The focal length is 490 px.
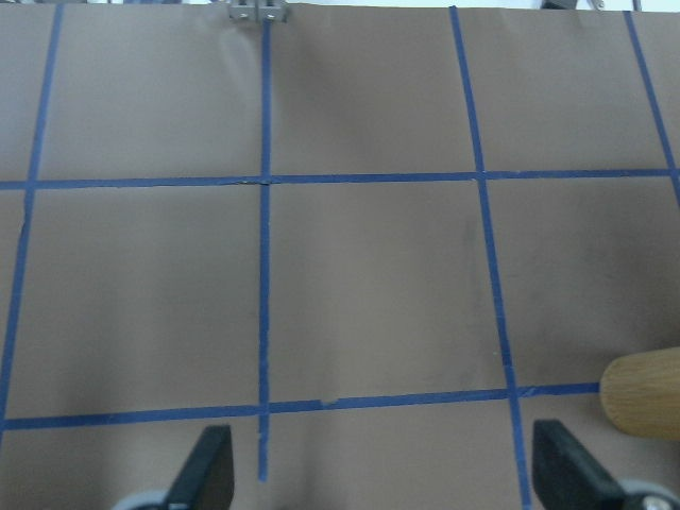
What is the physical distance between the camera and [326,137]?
56.0 cm

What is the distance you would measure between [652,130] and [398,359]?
424 mm

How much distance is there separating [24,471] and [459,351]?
0.419 m

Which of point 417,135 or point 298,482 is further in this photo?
point 417,135

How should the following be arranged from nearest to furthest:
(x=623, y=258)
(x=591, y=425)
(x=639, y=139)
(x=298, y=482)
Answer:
(x=298, y=482) → (x=591, y=425) → (x=623, y=258) → (x=639, y=139)

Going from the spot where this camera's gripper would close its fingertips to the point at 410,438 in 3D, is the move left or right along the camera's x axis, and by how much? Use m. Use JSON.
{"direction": "right", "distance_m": 0.054}

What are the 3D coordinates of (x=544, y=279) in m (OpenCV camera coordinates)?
(0.217, 0.027, 0.530)

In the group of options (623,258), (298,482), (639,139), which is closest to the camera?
(298,482)

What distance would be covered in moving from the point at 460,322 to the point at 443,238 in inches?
3.62

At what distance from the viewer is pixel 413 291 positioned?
0.515 meters

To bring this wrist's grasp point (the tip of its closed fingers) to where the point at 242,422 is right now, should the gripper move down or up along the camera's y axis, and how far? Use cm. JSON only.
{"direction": "down", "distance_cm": 10.0}

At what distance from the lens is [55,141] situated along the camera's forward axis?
0.532 meters

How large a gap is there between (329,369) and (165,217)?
23.2cm

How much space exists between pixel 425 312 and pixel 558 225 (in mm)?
184

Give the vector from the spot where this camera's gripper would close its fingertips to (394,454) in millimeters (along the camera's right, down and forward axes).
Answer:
(38, 131, 307)

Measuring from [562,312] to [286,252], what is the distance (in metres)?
0.297

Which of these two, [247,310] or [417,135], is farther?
[417,135]

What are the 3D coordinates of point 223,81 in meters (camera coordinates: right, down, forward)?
(-0.137, -0.201, 0.570)

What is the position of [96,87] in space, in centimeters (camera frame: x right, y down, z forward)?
(-27.7, -18.9, 55.5)

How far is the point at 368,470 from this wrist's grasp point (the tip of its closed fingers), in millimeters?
334

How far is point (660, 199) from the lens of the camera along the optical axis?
57.0 cm

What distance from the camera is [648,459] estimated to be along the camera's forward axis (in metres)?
0.485

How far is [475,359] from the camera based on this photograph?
0.499m

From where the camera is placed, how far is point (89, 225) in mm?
508

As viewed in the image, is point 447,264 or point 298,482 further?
point 447,264

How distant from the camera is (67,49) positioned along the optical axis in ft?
1.859

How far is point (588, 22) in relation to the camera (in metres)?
0.639
